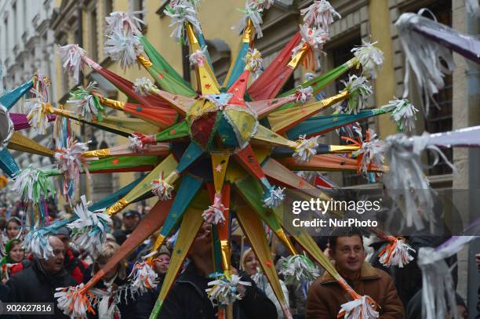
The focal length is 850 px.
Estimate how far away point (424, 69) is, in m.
2.588
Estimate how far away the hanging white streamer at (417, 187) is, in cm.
254.5
